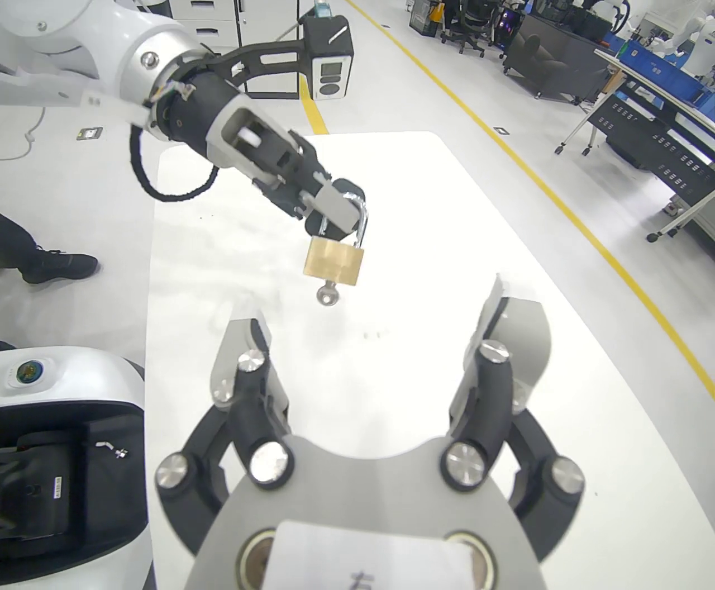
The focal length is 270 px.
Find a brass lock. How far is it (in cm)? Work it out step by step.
Pixel: (334, 260)
Edges: (310, 242), (362, 256)
Size in pixels = √((362 − 310)² + (256 − 242)²) = 54 px
Physical size ≈ 4.3 cm
Distance = focal length × physical size / size in pixels = 270 × 4.3 / 54 = 21.5 cm
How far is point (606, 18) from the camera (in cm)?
282.7
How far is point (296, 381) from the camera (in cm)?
30.0
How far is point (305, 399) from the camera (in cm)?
29.2
